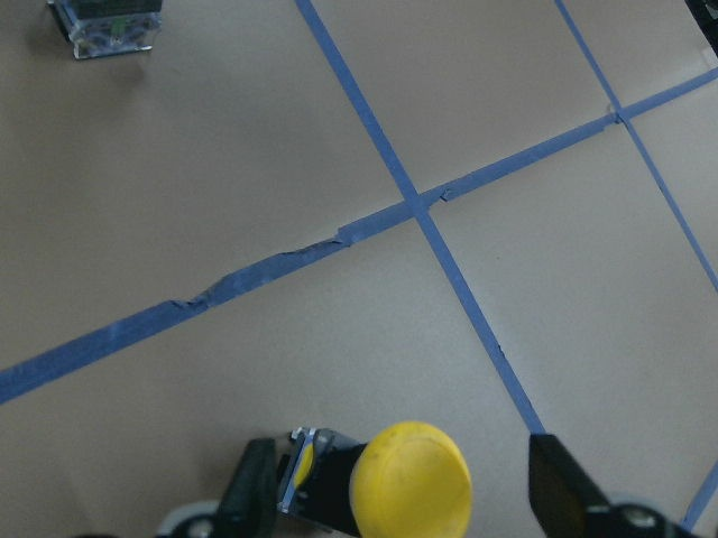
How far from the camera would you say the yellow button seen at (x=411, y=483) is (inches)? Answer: 5.4 in
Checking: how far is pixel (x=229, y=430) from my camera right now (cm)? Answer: 19.7 cm
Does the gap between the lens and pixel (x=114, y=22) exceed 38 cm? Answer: Nope
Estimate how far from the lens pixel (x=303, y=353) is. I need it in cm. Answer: 22.1 cm
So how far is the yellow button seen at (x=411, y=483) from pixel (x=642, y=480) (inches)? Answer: 8.9 in
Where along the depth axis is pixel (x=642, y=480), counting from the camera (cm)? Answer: 29.6 cm
